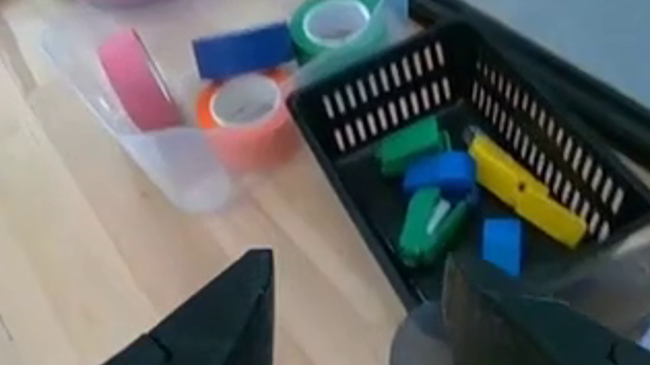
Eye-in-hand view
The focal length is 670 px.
Is the gap between the camera and point (x=46, y=9) smaller than 90 centimetres? -> yes
Is the gap between the camera and point (x=452, y=219) smaller than 16 centimetres? -> no
Is the gap between the camera and point (x=258, y=229) smaller than 20 centimetres? -> no
